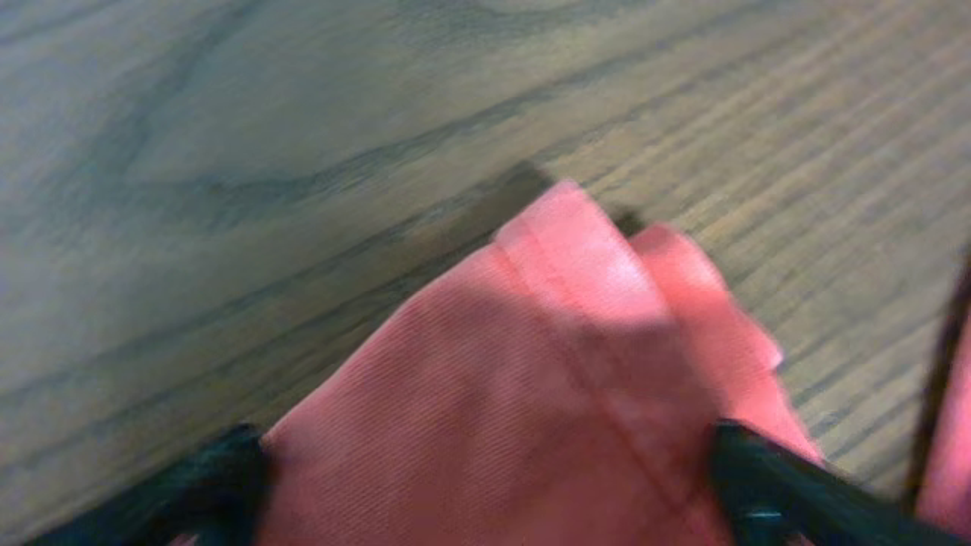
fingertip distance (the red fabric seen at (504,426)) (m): 0.006
